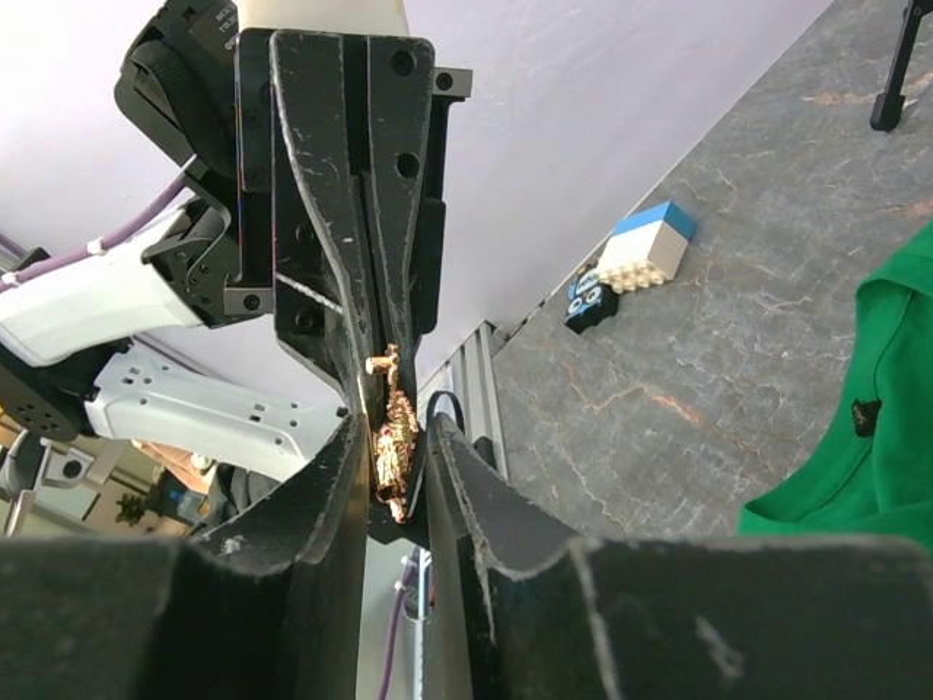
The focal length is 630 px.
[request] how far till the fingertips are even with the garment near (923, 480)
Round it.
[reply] 4 cm
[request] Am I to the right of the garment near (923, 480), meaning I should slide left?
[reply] no
